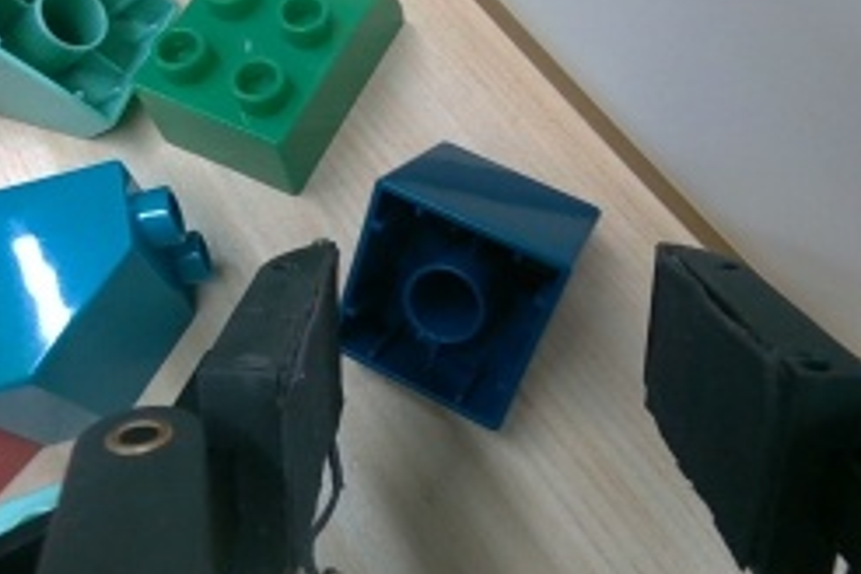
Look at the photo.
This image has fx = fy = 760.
<question>Were the wrist camera rolled upside down about its lens axis, would the teal block located at 40,43 show up to the right or left of the dark blue building block located at 474,232?
a. right
b. left</question>
<answer>a</answer>
<question>If someone viewed this photo upside down, would the dark blue building block located at 474,232 look higher than the teal block located at 40,43 to them?
a. yes
b. no</question>
<answer>a</answer>
<question>If the dark blue building block located at 474,232 were pushed straight toward the teal block located at 40,43, which way would it move from the camera's view, right or left?
a. right
b. left</question>
<answer>b</answer>
